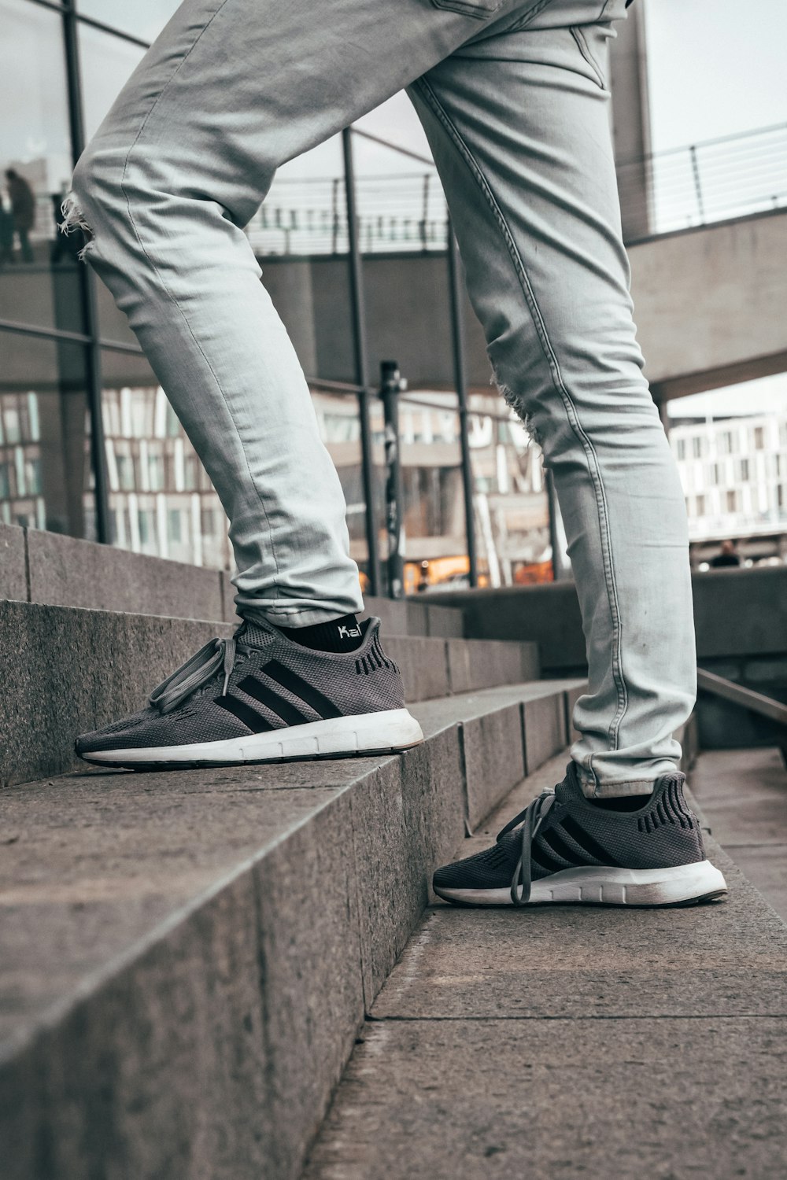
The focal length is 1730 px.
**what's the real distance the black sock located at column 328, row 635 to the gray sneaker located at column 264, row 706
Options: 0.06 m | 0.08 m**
0.08 m

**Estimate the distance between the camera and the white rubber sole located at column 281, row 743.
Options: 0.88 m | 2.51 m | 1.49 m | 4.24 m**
1.49 m

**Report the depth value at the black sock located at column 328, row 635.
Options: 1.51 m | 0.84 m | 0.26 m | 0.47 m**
1.51 m

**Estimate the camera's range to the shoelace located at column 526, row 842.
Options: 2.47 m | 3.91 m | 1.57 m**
1.57 m

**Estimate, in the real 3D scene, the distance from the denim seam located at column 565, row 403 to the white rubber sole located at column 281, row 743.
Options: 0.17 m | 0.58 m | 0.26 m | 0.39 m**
0.39 m

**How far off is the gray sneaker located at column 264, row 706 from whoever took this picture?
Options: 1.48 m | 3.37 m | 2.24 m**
1.48 m

